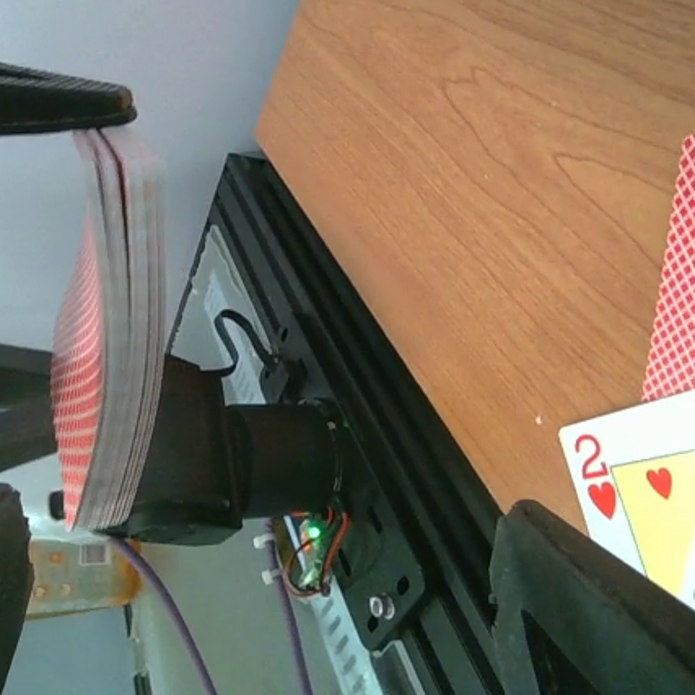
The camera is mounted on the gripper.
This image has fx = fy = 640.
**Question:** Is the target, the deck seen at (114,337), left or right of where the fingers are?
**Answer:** left

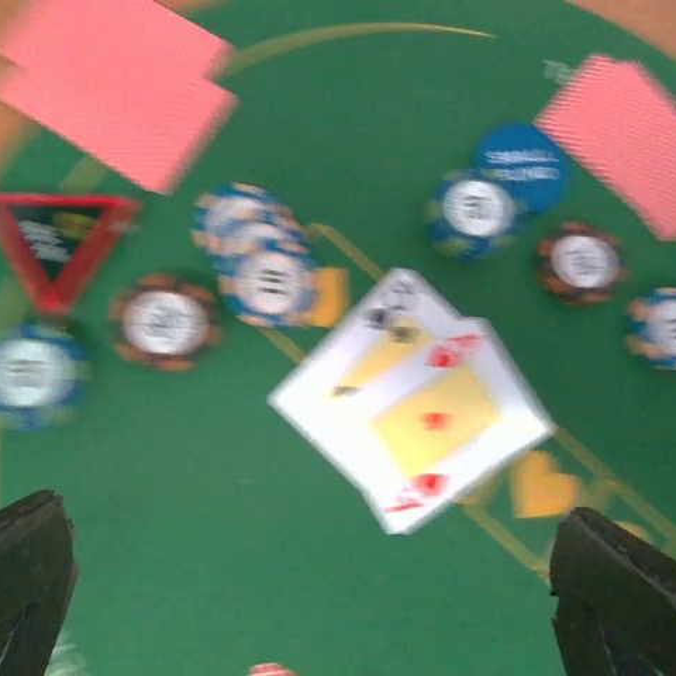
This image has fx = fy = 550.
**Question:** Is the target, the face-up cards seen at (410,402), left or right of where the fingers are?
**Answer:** right

